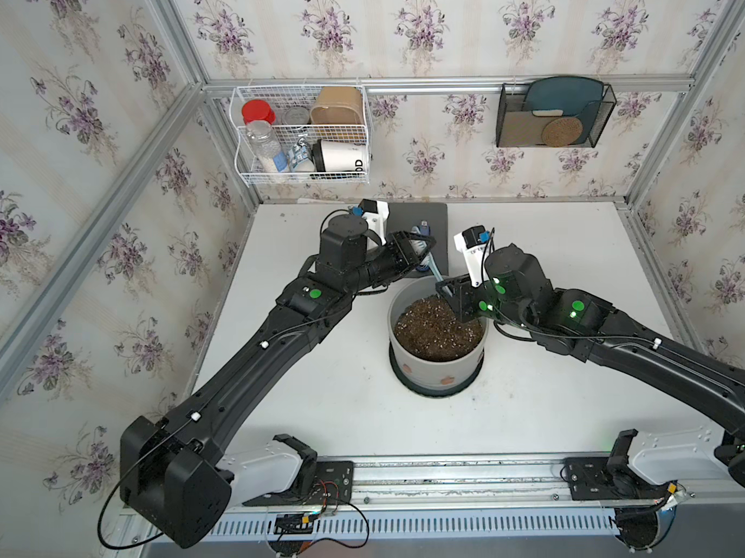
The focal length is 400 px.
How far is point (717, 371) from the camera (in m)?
0.438
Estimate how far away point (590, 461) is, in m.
0.765
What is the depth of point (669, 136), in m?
1.075
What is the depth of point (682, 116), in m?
1.028
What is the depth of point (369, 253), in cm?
63.2
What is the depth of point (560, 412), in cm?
83.5
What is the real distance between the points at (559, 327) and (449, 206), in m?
0.765
